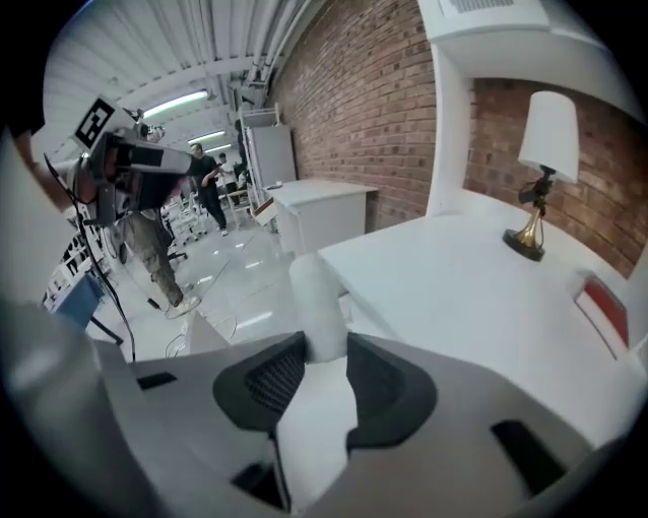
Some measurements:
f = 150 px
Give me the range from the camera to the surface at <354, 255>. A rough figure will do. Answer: approximately 0.27 m
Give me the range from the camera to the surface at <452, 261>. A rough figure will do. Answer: approximately 0.23 m
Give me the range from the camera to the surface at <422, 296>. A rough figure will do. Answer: approximately 0.19 m
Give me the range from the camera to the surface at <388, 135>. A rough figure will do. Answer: approximately 0.70 m
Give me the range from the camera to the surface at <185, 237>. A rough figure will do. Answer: approximately 2.69 m
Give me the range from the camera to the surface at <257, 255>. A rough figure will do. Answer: approximately 1.90 m
